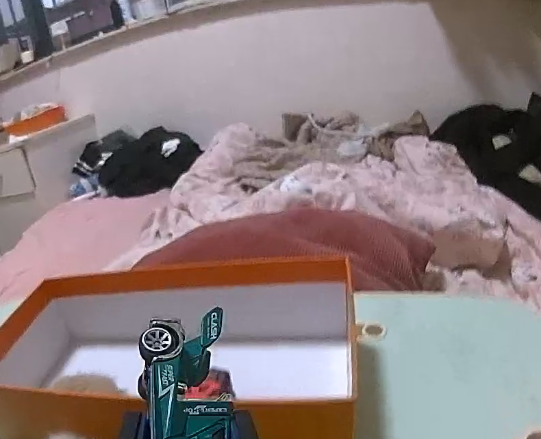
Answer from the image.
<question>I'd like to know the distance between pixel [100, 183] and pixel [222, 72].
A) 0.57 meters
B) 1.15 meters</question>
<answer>A</answer>
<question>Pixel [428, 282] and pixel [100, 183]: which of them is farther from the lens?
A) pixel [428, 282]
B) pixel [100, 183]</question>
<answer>B</answer>
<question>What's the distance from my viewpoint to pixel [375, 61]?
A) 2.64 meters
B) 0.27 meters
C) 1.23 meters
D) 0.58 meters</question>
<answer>C</answer>
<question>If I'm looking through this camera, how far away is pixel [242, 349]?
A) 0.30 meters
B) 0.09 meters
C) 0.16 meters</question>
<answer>A</answer>
